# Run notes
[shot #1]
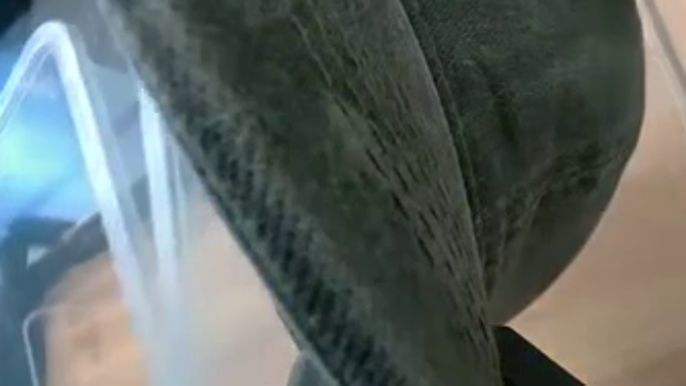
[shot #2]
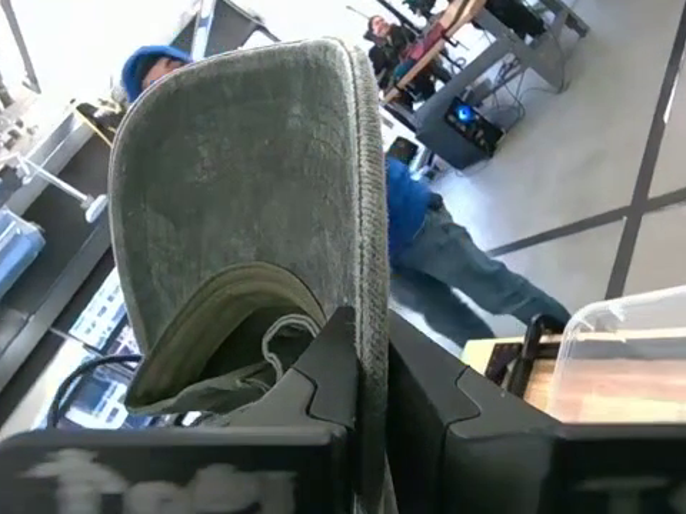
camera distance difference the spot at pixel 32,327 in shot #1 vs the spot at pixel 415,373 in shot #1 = 0.62 m
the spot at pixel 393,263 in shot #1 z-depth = 0.07 m
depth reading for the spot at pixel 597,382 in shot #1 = 0.27 m
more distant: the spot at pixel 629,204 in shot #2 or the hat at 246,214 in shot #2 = the spot at pixel 629,204 in shot #2
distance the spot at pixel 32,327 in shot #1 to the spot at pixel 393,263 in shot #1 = 0.70 m
